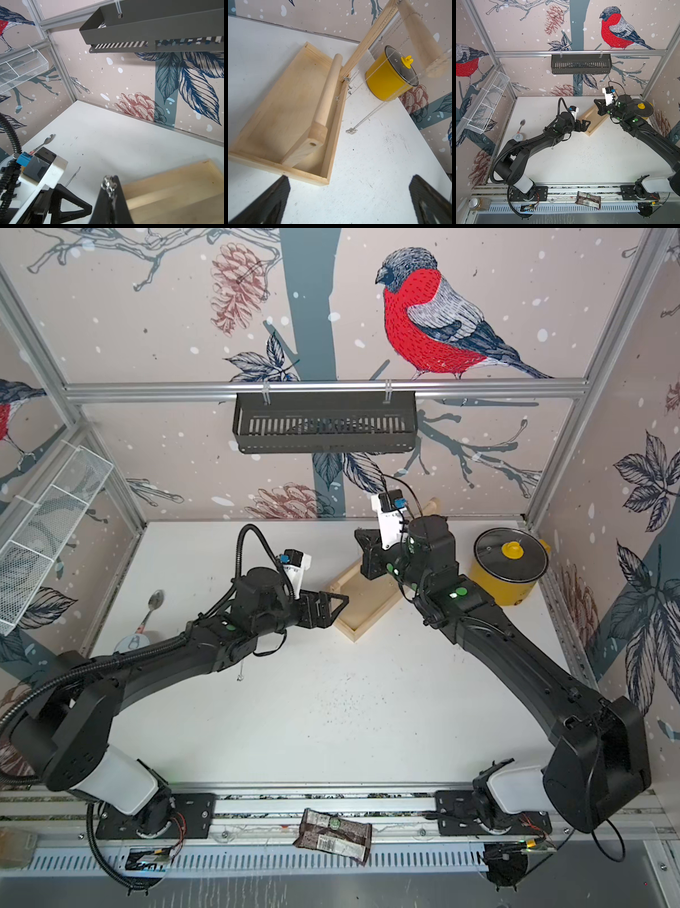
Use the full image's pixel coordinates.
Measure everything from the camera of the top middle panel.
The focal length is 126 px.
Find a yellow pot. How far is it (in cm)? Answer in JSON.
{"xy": [386, 81], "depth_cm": 42.6}
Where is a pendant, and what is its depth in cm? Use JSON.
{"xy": [351, 131], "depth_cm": 34.0}
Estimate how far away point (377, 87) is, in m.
0.46
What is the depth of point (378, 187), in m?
0.31
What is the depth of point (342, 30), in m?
0.55
